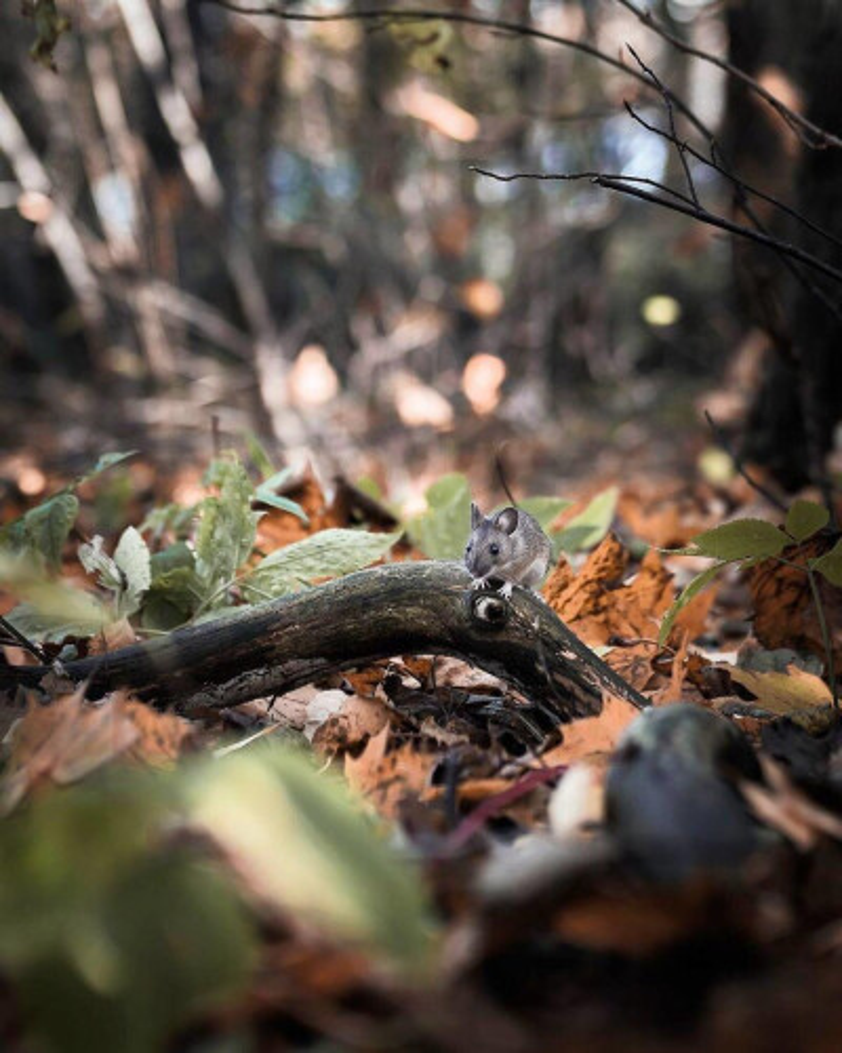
Prompt: I'm wondering how far the mouse seen at <506, 550> is from the green leaf seen at <314, 853>. In centimetres, please. Just the number.
Response: 43.2

Prompt: closer to camera: the mouse or the green leaf seen at <314, 853>?
Response: green leaf

Prompt: If I drew a straight line from the point at <333, 902> to the point at <287, 630>, how long would it be, in centimetres? Just the number.
Response: 31.5

